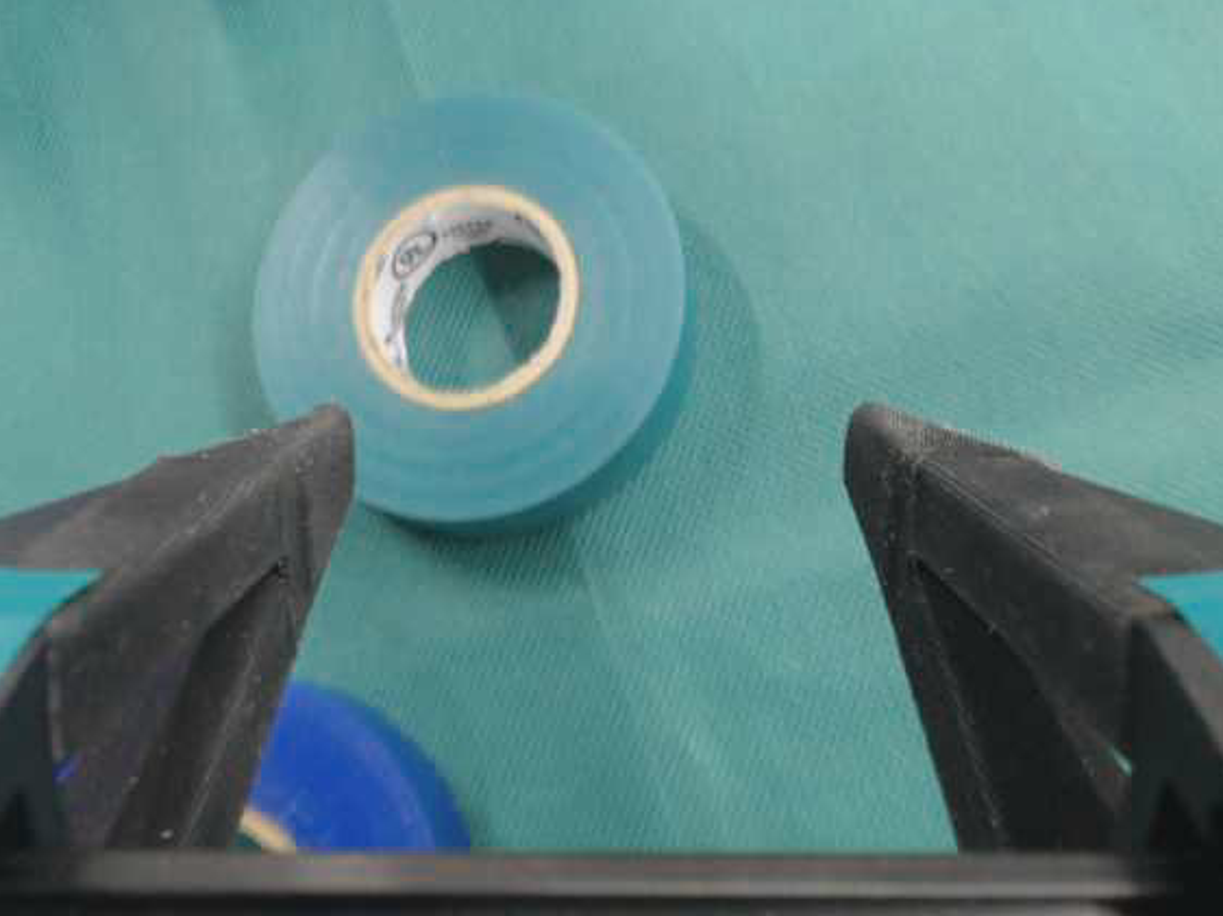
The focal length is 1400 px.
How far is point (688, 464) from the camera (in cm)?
22.6
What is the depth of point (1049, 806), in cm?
11.4
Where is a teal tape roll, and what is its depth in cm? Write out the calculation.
Pixel: (447, 177)
Opposite edges: (255, 313), (684, 313)
Apparent size = 684 − 255 = 429 px
Physical size ≈ 6.9 cm
Depth = focal length × physical size ÷ apparent size = 1400 × 6.9 ÷ 429 = 22.5 cm
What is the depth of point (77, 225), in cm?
26.0
